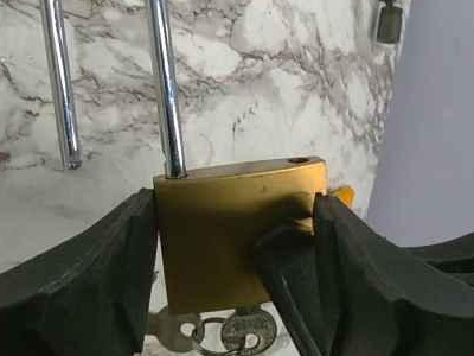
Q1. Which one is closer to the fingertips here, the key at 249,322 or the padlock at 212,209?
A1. the padlock

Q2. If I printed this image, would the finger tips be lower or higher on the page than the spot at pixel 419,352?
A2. higher

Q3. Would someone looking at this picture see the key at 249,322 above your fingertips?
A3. no

